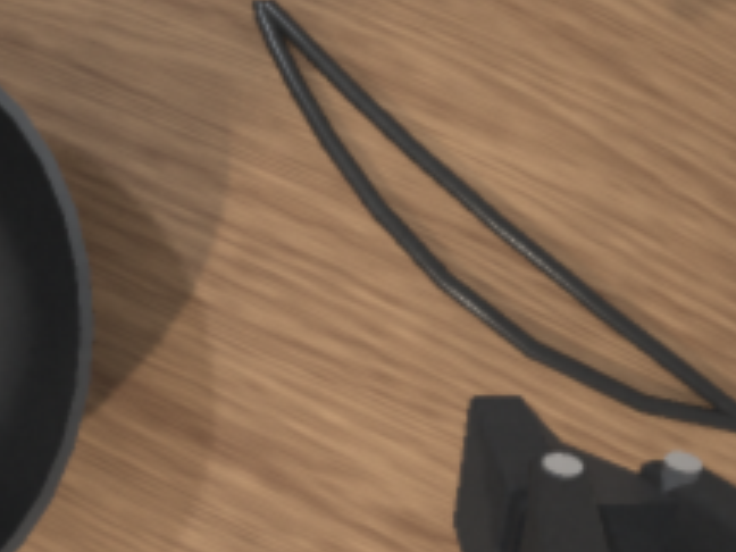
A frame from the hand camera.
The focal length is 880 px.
what's the real distance the spot at (110, 540) to the spot at (669, 73)
I'd say 20.8 cm.
Can you tell how far the spot at (710, 451) is from the camera?
Maybe 23.4 cm.
Can you estimate how far the spot at (8, 400) is from the spot at (342, 202)?
Around 10.8 cm.
In the actual world, the spot at (655, 219) is how far from the spot at (710, 451)?
That's roughly 6.7 cm.
Camera distance of the spot at (349, 131)?
Somewhere near 23.9 cm.
From the camera's point of view, is the spot at (110, 540) more than 40 cm away?
No
How far does the camera sit from the spot at (8, 400)?
The spot at (8, 400) sits about 22.8 cm away.
What's the depth to the spot at (669, 73)?
Roughly 24.1 cm.
